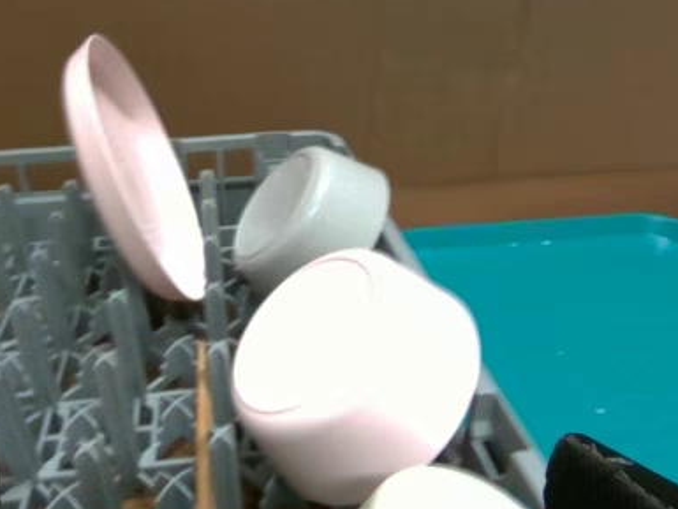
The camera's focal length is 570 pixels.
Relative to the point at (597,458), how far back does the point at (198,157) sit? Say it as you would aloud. thirty-nine centimetres
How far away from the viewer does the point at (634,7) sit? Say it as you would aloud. sixty centimetres
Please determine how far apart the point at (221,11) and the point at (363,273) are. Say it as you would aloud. thirty-six centimetres
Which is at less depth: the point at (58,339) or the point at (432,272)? the point at (58,339)
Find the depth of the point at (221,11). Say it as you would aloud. fifty-one centimetres
